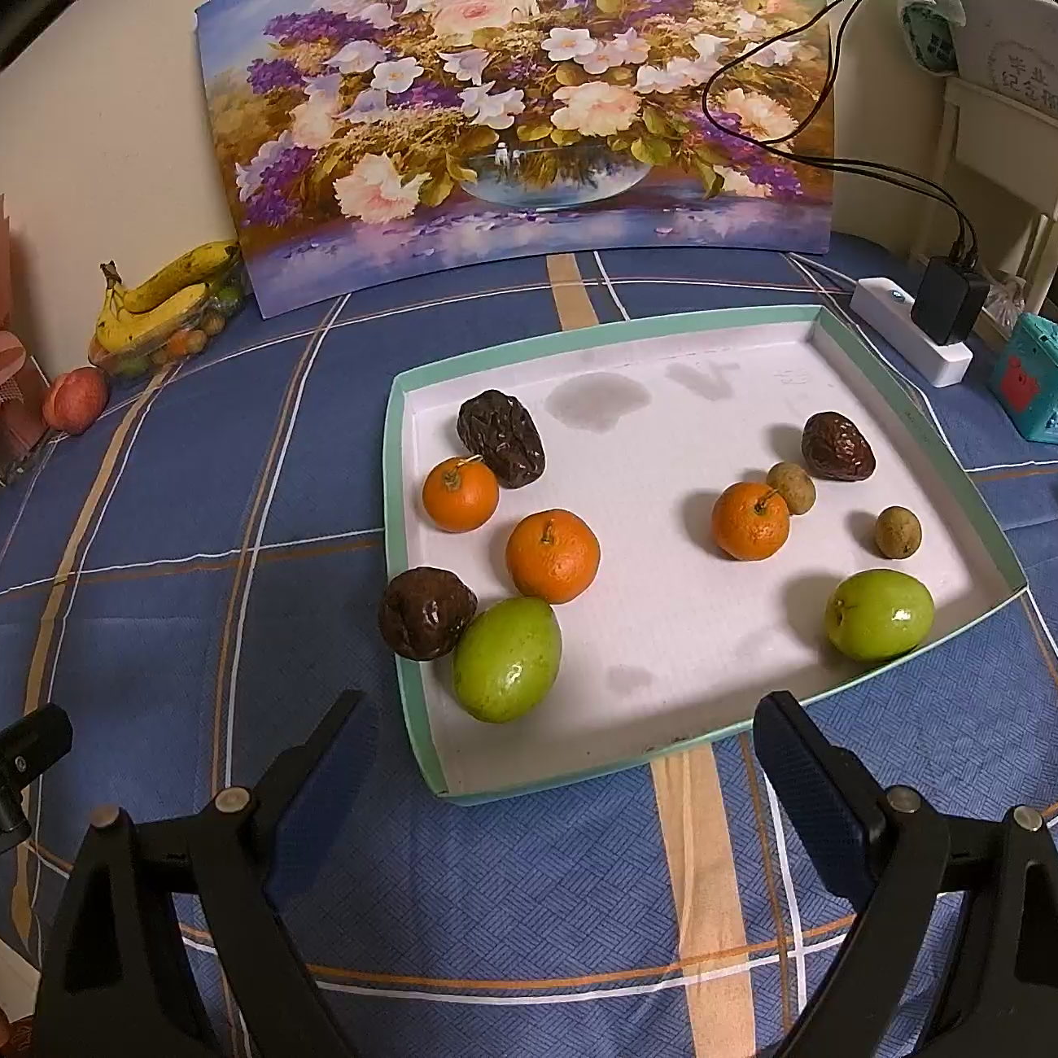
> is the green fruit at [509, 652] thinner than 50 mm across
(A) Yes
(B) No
A
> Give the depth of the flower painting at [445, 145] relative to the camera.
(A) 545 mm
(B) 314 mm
B
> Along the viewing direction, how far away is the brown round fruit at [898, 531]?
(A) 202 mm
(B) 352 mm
A
